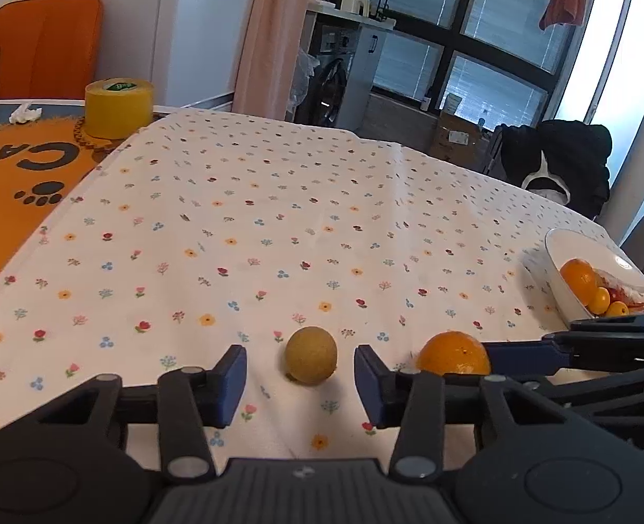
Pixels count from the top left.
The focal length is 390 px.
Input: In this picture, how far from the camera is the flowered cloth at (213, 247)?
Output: 9.7 in
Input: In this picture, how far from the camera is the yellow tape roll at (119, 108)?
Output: 13.2 in
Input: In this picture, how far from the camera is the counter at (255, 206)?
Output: 11.8 in
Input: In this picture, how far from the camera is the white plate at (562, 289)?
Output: 10.4 in
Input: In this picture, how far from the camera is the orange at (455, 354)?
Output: 6.7 in
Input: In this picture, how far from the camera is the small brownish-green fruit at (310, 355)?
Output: 6.9 in
